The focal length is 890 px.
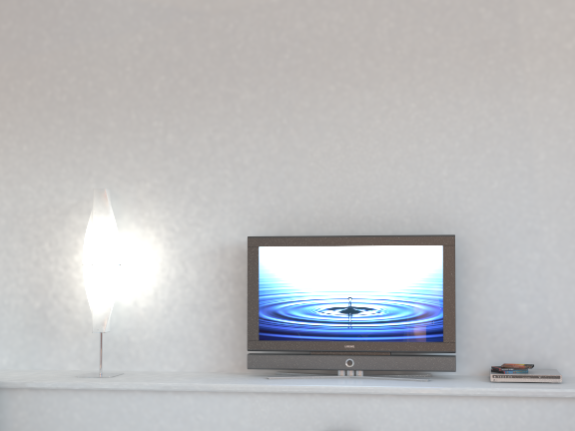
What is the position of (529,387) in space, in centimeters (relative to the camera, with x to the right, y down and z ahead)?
(142, 101, 508)

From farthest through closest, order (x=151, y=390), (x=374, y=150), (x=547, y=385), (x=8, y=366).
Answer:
(x=8, y=366)
(x=374, y=150)
(x=151, y=390)
(x=547, y=385)

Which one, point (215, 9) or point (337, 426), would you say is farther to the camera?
point (215, 9)

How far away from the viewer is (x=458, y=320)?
5.77 m

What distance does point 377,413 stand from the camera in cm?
525

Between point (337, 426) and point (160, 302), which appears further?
point (160, 302)

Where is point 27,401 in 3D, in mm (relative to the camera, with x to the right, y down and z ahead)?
(-1644, 1182, 5711)

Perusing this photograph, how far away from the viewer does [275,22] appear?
20.2ft

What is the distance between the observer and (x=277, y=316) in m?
5.78

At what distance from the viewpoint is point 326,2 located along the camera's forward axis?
609 centimetres

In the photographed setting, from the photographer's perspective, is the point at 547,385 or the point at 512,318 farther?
the point at 512,318

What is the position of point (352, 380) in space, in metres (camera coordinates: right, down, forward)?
(0.41, 1.04, 5.52)

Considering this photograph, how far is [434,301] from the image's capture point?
18.3 ft

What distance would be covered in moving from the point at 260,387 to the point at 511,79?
259 centimetres

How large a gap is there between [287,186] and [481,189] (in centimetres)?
131

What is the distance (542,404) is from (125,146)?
3.32 metres

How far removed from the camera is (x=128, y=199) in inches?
248

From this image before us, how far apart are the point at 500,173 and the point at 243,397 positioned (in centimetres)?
221

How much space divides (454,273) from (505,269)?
412 mm

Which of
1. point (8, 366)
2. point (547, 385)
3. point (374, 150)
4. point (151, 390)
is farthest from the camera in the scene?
point (8, 366)

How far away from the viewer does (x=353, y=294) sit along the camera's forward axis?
5.68 metres

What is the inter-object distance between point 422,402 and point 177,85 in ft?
9.11

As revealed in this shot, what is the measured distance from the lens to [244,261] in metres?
6.10
